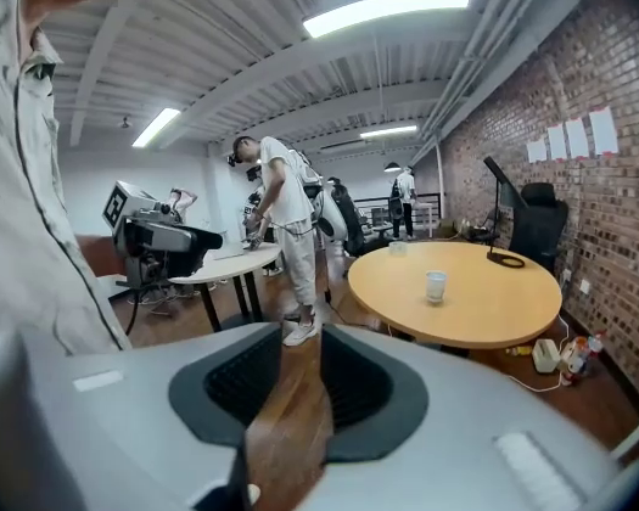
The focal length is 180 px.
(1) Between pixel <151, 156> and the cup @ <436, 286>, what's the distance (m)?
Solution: I get 4.351 metres.
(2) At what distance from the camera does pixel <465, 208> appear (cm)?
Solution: About 302.6 centimetres.
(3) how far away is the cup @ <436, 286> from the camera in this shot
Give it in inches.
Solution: Approximately 21.3 inches.
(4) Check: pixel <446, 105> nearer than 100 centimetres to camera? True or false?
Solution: False.
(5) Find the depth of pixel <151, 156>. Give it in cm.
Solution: It's about 233.3 centimetres away.
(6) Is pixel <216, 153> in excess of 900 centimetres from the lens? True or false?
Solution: False.
